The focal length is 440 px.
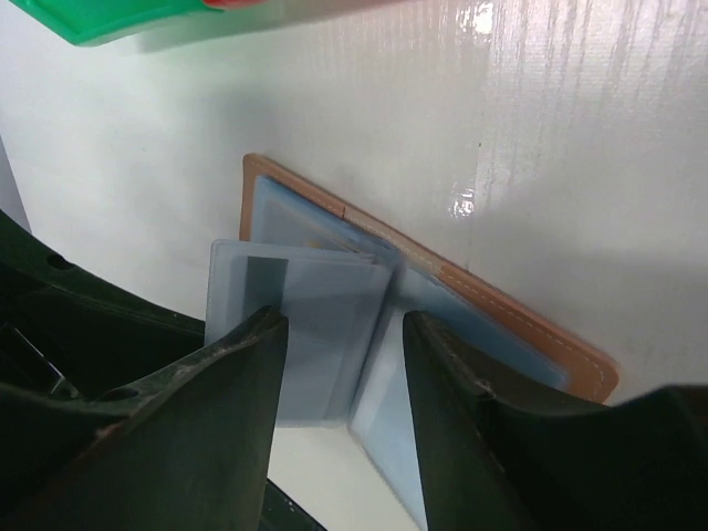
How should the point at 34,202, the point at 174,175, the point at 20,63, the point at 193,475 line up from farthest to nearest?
the point at 34,202
the point at 20,63
the point at 174,175
the point at 193,475

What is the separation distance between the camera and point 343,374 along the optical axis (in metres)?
0.173

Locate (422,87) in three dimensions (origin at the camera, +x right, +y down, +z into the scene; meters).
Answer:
(0.022, -0.053, 0.132)

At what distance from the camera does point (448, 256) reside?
144 mm

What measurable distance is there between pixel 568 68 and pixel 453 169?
0.133 feet

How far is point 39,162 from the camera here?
425 mm

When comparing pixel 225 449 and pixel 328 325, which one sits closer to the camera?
pixel 225 449

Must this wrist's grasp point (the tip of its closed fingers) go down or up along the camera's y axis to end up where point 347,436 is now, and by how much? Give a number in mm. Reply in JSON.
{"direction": "down", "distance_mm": 67}

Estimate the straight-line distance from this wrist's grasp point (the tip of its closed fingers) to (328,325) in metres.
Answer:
0.009

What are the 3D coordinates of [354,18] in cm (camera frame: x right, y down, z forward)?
(0.1, -7.9, 14.0)

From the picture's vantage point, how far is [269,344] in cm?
11.9

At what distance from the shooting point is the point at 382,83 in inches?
5.55

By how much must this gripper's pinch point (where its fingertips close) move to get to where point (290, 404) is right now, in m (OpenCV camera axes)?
(-0.021, 0.037, 0.020)

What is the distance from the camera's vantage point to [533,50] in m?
0.109

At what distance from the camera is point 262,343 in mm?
111

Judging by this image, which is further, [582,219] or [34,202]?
[34,202]

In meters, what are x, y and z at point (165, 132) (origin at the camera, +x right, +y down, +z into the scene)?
(-0.104, -0.073, 0.242)

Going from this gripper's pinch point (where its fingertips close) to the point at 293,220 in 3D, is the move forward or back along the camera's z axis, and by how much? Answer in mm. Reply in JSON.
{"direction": "forward", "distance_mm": 34}

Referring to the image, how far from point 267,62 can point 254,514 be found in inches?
6.18

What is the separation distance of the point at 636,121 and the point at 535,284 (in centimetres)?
5.0

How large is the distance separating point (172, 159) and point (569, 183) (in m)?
0.211

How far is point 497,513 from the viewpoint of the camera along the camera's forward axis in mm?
66

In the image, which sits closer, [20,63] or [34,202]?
[20,63]

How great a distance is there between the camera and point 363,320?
0.525ft

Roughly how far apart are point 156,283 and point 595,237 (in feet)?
0.949

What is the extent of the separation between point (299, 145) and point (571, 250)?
10.8 centimetres

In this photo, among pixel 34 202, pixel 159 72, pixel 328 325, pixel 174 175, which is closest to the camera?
pixel 328 325
